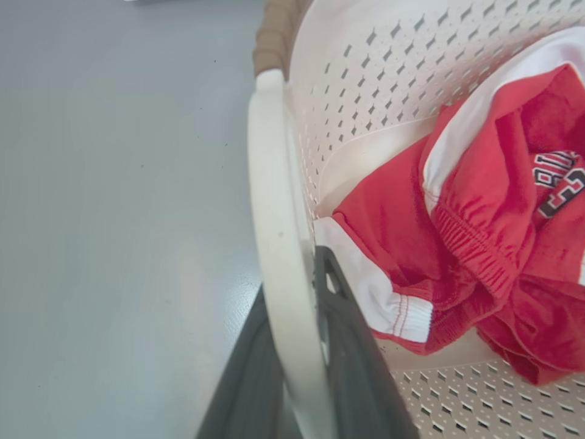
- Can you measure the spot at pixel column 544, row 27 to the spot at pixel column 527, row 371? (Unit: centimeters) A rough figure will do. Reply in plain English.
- The distance of the spot at pixel column 544, row 27 from the spot at pixel column 527, row 371 is about 20 centimetres.
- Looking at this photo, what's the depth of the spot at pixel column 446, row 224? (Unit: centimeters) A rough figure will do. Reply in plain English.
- Relative to the camera, the spot at pixel column 446, row 224 sits at a depth of 16 centimetres.
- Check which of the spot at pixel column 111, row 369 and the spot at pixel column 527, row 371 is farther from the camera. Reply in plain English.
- Looking at the spot at pixel column 111, row 369 and the spot at pixel column 527, row 371, the one further back is the spot at pixel column 111, row 369.
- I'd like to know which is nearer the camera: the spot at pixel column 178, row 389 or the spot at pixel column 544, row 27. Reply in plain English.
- Measured from the camera, the closer of the spot at pixel column 178, row 389 and the spot at pixel column 544, row 27 is the spot at pixel column 544, row 27.
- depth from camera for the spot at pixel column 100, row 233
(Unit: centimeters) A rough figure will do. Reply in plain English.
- From the viewpoint of this photo, the spot at pixel column 100, row 233 is 23 centimetres away.
